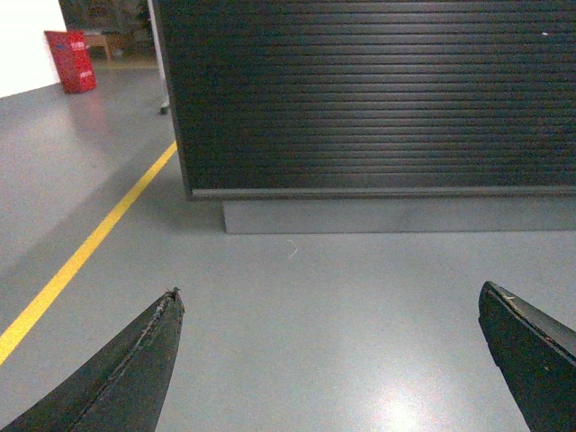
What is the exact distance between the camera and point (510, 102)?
2.975 ft

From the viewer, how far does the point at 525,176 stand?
1.00 meters

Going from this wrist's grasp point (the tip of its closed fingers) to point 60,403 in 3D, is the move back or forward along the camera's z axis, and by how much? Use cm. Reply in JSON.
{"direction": "back", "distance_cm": 3.6}

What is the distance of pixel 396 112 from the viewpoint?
3.056ft

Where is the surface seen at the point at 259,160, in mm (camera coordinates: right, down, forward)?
(-101, -179, 1010)

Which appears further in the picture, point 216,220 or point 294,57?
point 216,220

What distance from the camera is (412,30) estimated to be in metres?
0.84

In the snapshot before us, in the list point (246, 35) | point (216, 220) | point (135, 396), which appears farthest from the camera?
point (216, 220)

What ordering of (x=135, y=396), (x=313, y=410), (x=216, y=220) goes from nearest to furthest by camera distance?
(x=135, y=396)
(x=313, y=410)
(x=216, y=220)

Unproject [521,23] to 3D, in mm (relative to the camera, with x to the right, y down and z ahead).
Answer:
(522, -468, 837)

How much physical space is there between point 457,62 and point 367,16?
0.25 meters

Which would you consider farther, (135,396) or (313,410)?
(313,410)

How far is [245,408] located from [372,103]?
2.478ft

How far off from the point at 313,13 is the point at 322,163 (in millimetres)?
361

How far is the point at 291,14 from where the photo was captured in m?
0.83

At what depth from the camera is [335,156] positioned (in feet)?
3.25

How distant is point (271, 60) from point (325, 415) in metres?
0.79

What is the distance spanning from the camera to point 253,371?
74.3 cm

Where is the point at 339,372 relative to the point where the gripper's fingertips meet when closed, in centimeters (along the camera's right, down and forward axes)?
(8.0, 27.8, 64.0)

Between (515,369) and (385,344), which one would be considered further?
(385,344)

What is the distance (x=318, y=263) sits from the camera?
3.365ft

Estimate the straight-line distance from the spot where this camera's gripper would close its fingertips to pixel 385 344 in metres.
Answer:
0.75

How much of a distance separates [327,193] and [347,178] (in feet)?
0.24

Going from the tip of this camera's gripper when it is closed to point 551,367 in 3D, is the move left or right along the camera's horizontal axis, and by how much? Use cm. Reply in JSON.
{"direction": "right", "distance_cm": 4.4}

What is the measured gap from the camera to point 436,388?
0.71 metres

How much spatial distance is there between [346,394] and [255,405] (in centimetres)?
17.5

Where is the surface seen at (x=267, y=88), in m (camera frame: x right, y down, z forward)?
(-0.071, -0.345, 0.914)
